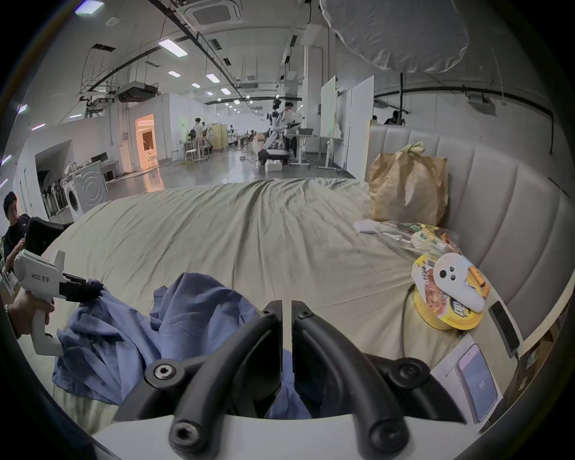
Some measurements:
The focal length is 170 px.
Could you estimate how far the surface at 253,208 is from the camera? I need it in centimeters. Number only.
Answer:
58
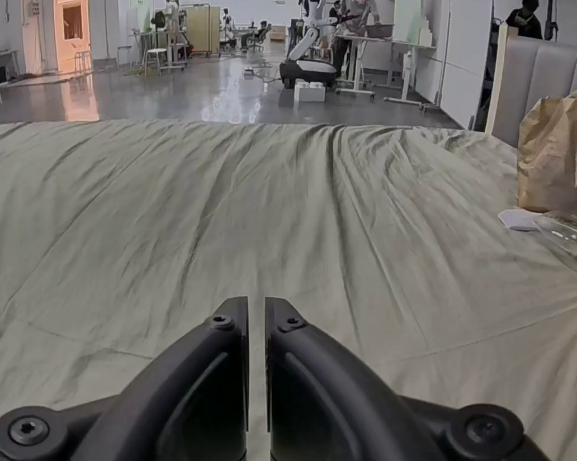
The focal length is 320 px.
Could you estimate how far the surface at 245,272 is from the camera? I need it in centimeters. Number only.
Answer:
40
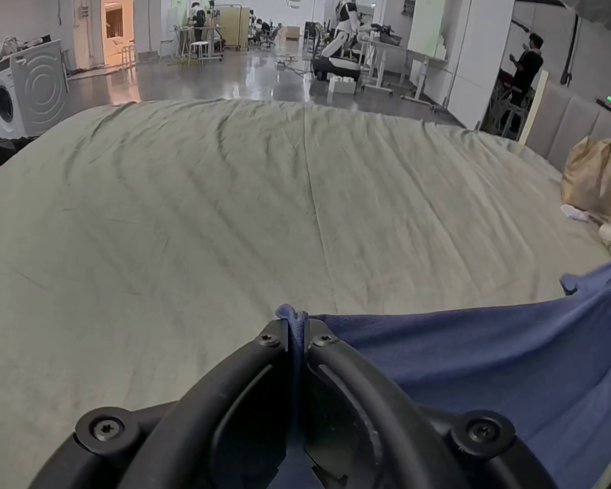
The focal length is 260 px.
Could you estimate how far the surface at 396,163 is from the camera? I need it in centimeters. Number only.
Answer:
55
